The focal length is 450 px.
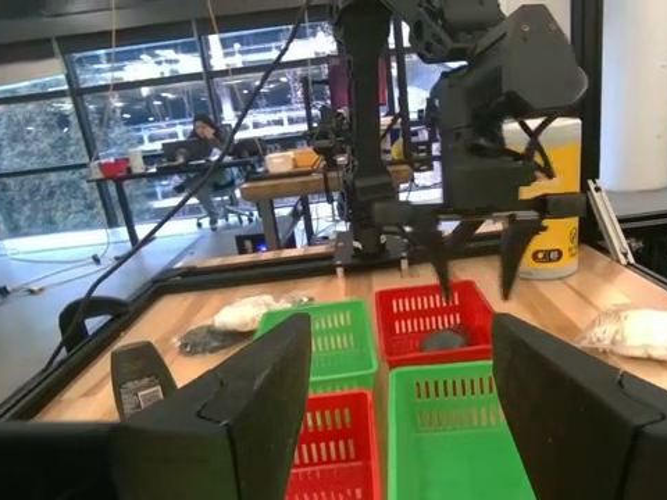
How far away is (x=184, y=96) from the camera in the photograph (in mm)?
4202

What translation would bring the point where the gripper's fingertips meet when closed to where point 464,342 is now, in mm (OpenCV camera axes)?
(106, 67, 307)

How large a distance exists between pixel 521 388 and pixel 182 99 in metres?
4.572

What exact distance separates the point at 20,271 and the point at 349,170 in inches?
176.98

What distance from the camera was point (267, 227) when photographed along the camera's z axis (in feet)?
7.027

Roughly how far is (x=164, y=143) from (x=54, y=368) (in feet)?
12.279

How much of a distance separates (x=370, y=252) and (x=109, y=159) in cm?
387.8

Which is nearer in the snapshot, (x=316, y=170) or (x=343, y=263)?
(x=343, y=263)

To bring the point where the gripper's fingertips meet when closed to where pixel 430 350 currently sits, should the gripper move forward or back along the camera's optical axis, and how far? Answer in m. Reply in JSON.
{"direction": "forward", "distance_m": 0.302}

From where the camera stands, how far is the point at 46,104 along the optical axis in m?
4.342

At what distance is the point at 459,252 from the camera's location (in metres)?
0.735

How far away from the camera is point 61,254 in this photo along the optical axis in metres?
4.431

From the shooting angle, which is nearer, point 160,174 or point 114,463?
point 114,463

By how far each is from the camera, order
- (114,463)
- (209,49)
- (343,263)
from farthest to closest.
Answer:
(209,49) → (343,263) → (114,463)

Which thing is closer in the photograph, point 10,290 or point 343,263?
point 343,263

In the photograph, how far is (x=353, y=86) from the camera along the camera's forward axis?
631mm

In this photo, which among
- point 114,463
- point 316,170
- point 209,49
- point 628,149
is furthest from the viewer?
point 209,49

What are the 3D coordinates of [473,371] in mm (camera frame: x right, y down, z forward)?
(108, 94, 340)

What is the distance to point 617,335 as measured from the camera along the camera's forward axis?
440 mm

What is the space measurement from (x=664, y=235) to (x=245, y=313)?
2.258ft

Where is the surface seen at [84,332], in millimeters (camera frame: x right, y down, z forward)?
(-365, 122, 685)

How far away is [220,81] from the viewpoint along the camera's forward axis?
4.155m

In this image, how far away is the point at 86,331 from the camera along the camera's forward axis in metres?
0.688

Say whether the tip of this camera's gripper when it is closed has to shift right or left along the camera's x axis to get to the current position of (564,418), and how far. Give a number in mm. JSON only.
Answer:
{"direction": "right", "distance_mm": 20}

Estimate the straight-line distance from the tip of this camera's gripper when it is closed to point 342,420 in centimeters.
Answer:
25.3

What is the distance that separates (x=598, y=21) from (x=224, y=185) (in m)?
3.580

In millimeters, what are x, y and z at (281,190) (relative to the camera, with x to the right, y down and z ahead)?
(-225, -259, 2008)
